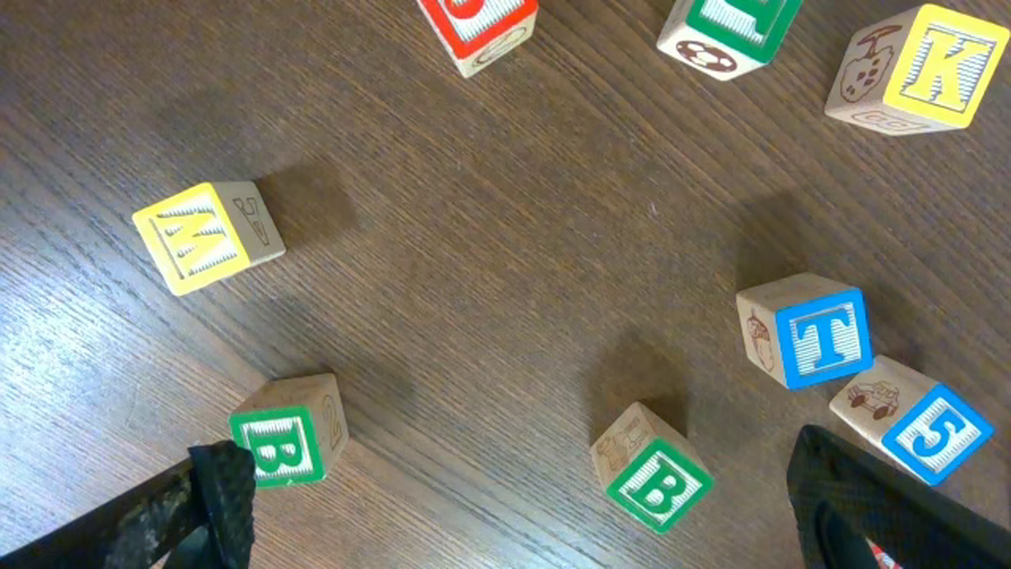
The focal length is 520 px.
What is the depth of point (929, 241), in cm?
20.1
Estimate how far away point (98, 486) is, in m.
0.220
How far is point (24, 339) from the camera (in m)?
0.207
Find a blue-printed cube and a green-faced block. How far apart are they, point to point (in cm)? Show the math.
Blue-printed cube: at (801, 313), depth ≈ 17.4 cm
Green-faced block: at (654, 476), depth ≈ 18.7 cm
Difference across the image ≈ 7.6 cm
Depth difference = 18.7 − 17.4 = 1.3 cm
Distance = √(difference across the image² + depth difference²) = √(7.6² + 1.3²) = 7.7 cm
